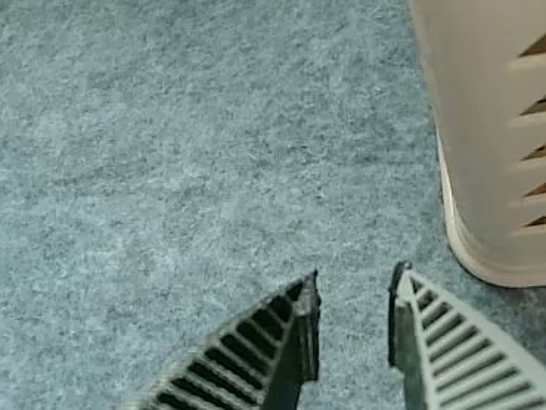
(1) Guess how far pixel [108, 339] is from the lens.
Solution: 20.9 centimetres
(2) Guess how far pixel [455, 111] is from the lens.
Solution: 11.6 centimetres
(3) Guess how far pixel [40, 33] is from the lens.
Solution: 28.8 centimetres
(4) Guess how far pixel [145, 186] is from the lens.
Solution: 23.2 centimetres
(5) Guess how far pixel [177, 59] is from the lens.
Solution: 25.6 centimetres
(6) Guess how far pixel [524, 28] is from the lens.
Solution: 9.3 centimetres
